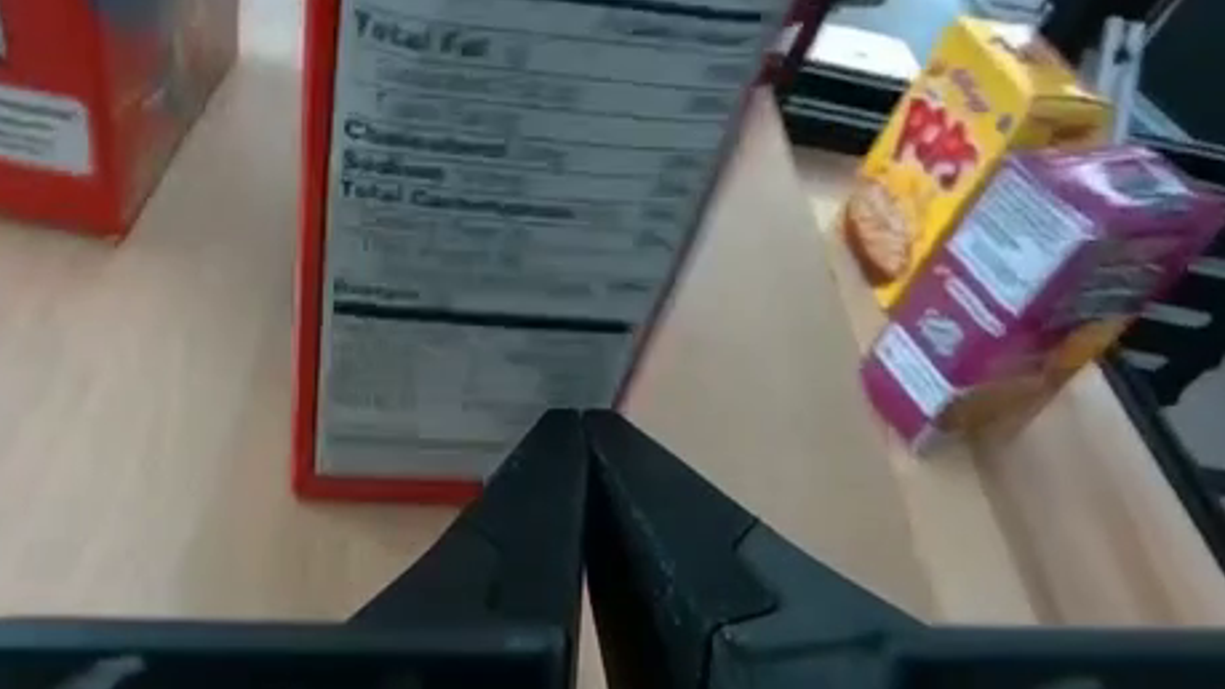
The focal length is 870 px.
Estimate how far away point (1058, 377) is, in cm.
35.8
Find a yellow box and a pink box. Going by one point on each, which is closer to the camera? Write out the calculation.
Yellow box: pixel (994, 102), depth ≈ 36.3 cm
Pink box: pixel (1087, 225), depth ≈ 28.4 cm
Depths: 28.4 < 36.3
Answer: pink box
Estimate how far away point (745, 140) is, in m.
0.22
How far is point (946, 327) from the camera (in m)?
0.33
